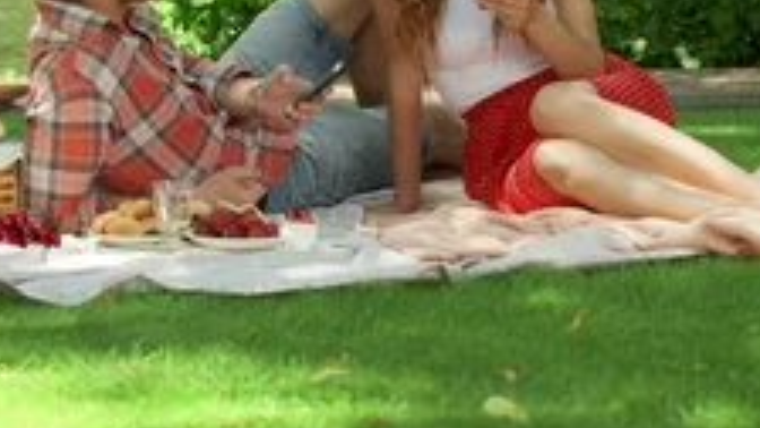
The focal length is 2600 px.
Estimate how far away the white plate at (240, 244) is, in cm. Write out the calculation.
Edge pixels: (185, 241), (283, 244)
True size ≈ 22.0 cm
Size in pixels = √((283 − 185)² + (244 − 241)²) = 98 px
Distance from the camera = focal length × true size ÷ size in pixels = 2600 × 22.0 ÷ 98 = 583.7 cm
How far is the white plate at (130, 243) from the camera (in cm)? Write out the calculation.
Edge pixels: (91, 242), (181, 242)
True size ≈ 20.4 cm
Size in pixels = 181 − 91 = 90 px
Distance from the camera = focal length × true size ÷ size in pixels = 2600 × 20.4 ÷ 90 = 589.3 cm
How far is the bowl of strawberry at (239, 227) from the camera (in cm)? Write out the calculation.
Edge pixels: (184, 233), (281, 233)
True size ≈ 22.2 cm
Size in pixels = 281 − 184 = 97 px
Distance from the camera = focal length × true size ÷ size in pixels = 2600 × 22.2 ÷ 97 = 595.1 cm
